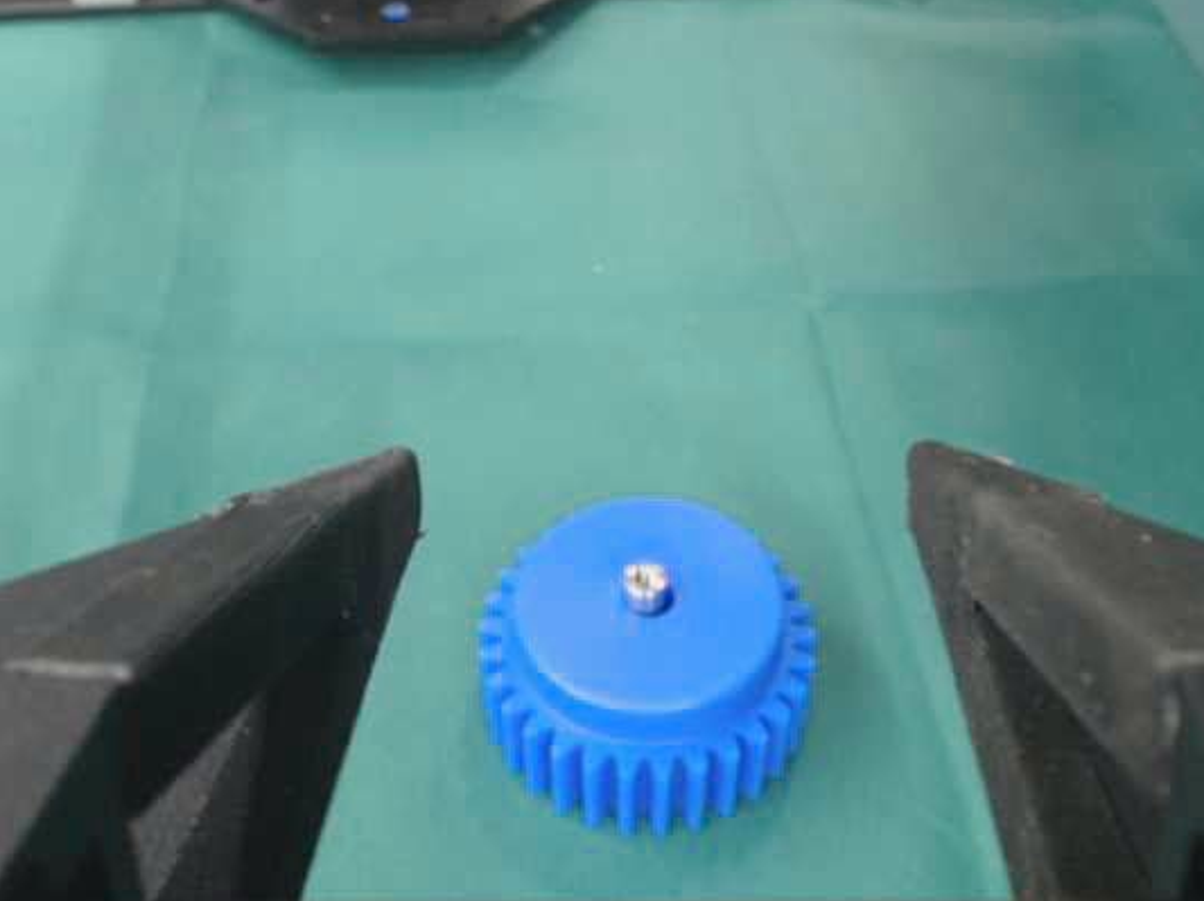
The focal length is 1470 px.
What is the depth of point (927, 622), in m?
0.418
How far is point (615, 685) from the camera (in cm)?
35.7
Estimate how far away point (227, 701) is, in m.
0.110
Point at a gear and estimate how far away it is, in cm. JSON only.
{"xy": [649, 637], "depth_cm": 36.6}
